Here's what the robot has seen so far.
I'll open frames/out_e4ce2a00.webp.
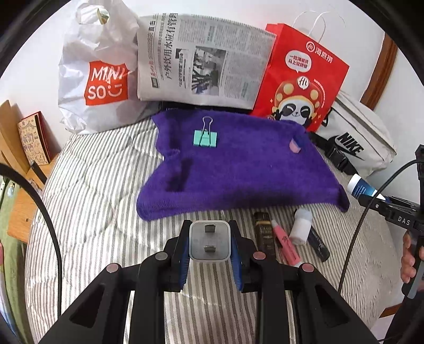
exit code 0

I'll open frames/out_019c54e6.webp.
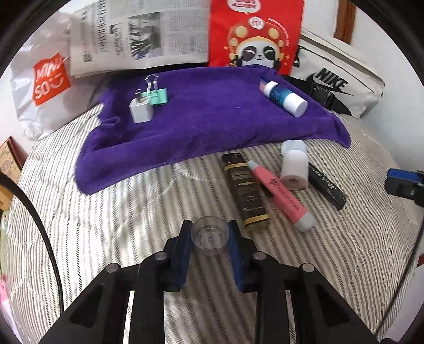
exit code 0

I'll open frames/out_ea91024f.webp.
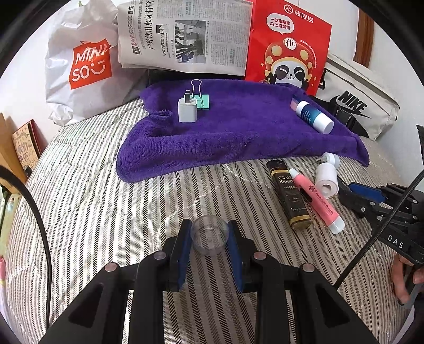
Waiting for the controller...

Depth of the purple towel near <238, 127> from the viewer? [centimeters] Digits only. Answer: 21.7
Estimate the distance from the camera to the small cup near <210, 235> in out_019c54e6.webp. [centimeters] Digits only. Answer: 12.0
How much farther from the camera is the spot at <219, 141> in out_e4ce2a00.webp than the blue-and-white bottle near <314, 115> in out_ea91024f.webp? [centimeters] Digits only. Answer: 8.1
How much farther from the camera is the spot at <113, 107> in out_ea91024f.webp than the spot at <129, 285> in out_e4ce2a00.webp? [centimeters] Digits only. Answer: 20.2
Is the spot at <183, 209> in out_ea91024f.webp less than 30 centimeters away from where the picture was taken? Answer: yes
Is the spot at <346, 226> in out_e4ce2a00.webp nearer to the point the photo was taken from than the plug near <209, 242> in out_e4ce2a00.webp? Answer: no
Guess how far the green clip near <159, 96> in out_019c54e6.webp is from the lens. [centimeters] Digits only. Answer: 22.0
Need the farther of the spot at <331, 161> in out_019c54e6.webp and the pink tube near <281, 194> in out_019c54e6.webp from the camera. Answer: spot at <331, 161> in out_019c54e6.webp
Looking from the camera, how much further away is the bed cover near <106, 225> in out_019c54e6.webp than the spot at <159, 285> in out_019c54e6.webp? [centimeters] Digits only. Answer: 6.5
